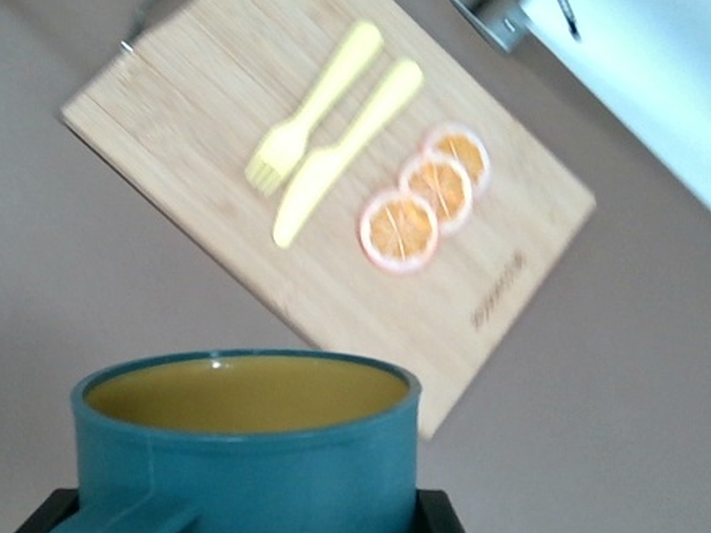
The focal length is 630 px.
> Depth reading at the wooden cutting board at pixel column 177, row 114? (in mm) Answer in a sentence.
Seen from the camera, the wooden cutting board at pixel column 177, row 114 lies at a depth of 418 millimetres.
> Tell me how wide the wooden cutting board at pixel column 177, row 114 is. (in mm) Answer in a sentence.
Width-wise, the wooden cutting board at pixel column 177, row 114 comes in at 323 millimetres.
